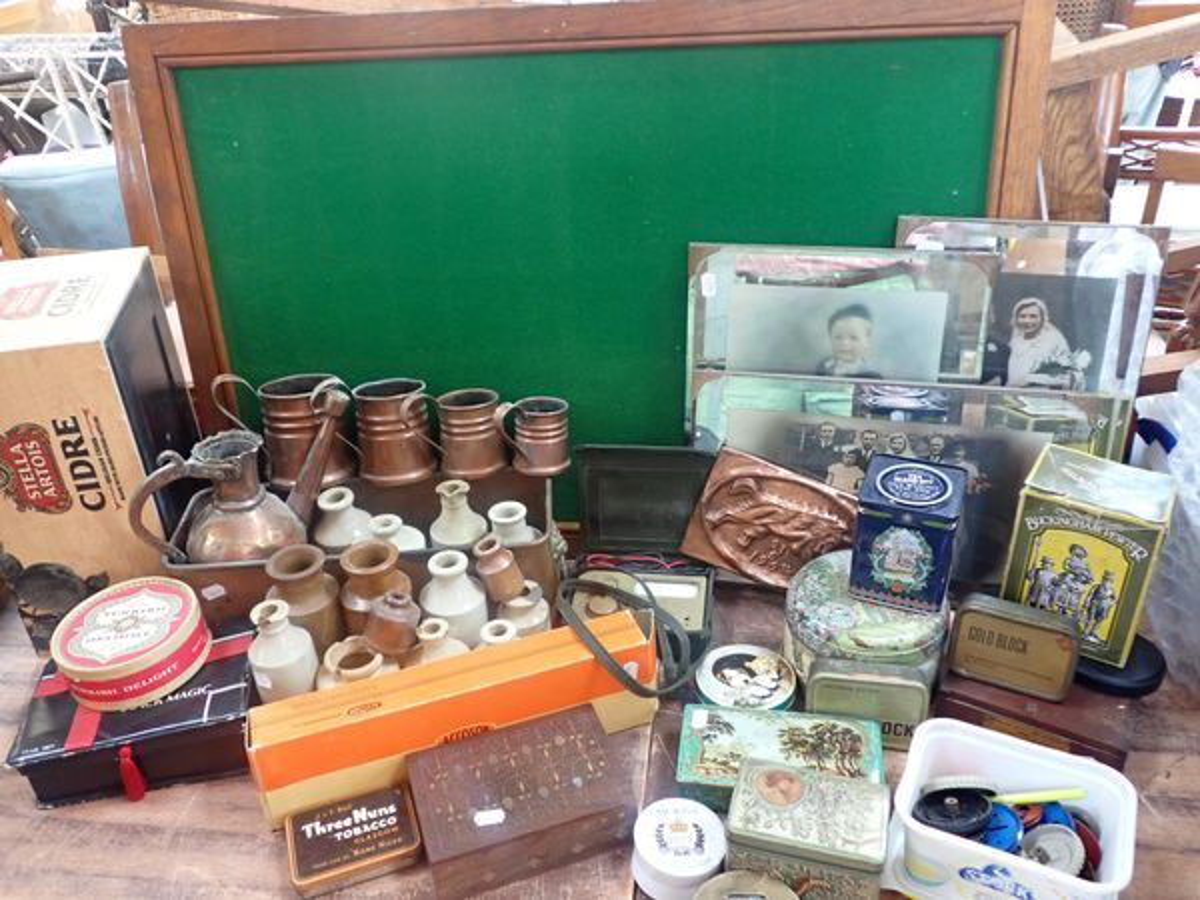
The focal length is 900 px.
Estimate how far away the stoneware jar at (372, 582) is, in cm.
94.1
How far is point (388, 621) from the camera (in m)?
0.899
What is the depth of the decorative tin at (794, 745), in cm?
84.8
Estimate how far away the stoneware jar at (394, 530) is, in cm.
103.3
